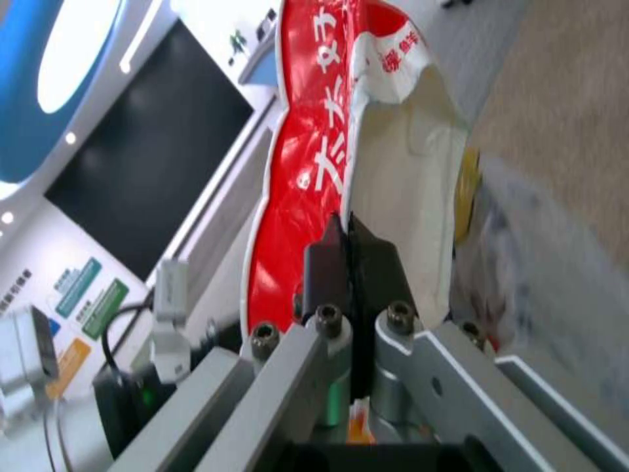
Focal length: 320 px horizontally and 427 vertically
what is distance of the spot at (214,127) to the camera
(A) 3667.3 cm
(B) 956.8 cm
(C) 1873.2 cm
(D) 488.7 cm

D

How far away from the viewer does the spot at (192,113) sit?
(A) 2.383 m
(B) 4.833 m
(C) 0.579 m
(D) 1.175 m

B

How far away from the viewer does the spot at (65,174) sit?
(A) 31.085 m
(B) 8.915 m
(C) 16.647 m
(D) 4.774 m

D

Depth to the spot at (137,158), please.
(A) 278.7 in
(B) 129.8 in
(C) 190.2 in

C

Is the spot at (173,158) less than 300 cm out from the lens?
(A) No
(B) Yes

A

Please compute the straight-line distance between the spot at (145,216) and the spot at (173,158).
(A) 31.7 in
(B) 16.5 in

A

